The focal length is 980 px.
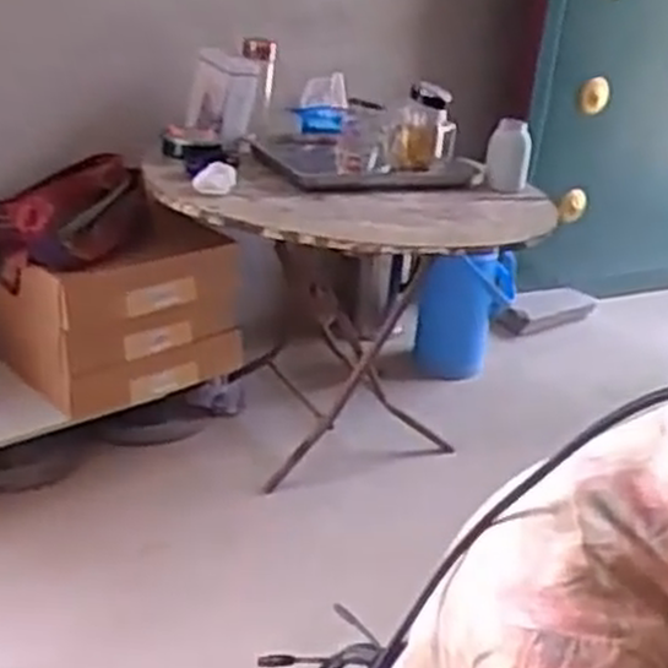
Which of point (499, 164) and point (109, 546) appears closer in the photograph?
point (109, 546)

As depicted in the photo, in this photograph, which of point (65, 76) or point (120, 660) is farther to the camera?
point (65, 76)

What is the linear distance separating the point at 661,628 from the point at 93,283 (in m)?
1.317

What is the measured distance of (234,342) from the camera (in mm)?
1795

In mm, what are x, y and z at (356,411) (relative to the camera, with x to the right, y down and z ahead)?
(42, 148, 1893)

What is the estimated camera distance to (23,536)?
1.615 m

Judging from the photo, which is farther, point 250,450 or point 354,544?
point 250,450

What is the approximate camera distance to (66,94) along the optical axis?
71.65 inches

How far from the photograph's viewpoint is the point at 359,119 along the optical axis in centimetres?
174.1

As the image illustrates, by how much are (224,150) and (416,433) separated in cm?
64.4

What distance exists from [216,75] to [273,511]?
2.610 ft

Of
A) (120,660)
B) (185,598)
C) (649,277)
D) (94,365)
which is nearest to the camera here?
(120,660)

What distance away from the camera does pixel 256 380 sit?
6.791 ft

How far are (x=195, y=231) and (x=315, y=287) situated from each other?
244 millimetres

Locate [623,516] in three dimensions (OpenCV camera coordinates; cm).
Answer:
(14.1, 8.9, 48.0)

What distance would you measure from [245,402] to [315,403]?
0.154 meters

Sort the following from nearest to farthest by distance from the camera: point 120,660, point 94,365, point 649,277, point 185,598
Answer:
point 120,660, point 185,598, point 94,365, point 649,277

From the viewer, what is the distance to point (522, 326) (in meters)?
2.388

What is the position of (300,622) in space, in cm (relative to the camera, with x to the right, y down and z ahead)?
(-4.7, 40.8, 141.2)

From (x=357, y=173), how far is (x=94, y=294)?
0.494m

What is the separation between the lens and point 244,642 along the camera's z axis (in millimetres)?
1391

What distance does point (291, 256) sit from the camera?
186.7 centimetres

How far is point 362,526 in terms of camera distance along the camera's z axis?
1615 mm
